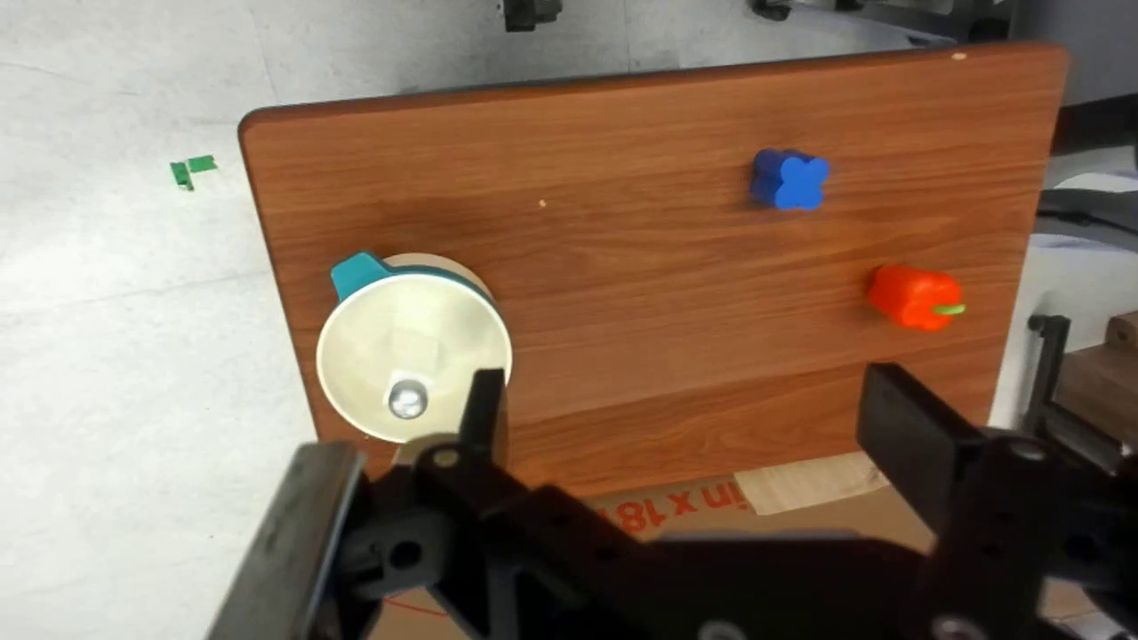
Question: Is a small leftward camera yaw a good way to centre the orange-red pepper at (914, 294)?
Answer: No

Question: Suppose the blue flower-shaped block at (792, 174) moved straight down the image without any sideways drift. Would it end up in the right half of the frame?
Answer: Yes

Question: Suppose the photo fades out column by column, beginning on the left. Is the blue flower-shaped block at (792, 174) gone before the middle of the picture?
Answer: No

